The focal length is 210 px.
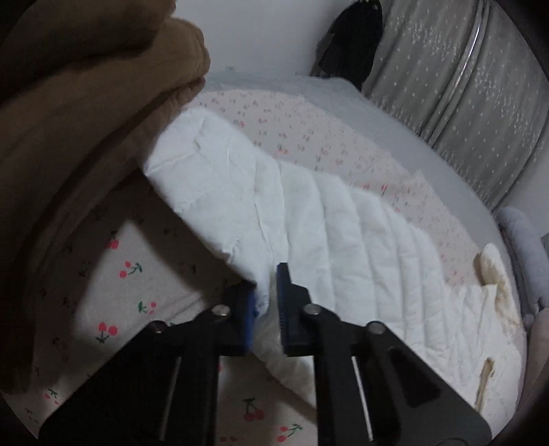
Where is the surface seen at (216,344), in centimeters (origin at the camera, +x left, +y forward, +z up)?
(1.7, 6.2, -4.2)

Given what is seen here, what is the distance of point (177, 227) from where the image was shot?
0.582ft

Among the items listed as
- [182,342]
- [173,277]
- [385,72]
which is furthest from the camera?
[385,72]

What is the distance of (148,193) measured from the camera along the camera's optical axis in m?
0.190

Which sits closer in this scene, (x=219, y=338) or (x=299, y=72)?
(x=219, y=338)

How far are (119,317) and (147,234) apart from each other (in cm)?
7.6

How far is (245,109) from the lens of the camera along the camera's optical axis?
0.376 meters

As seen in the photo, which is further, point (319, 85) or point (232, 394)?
point (319, 85)

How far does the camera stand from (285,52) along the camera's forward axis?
128.4cm

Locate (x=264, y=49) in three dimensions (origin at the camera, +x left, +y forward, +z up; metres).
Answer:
(0.012, 1.128, 1.196)

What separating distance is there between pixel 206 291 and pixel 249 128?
0.272m

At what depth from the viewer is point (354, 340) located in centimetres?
6.3

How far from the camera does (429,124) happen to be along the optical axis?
4.841ft

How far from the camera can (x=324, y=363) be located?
2.02 inches

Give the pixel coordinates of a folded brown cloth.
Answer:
[86, 86]

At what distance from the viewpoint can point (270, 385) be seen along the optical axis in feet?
0.382

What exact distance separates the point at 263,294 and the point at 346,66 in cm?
221.1

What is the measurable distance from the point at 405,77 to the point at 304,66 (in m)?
1.035
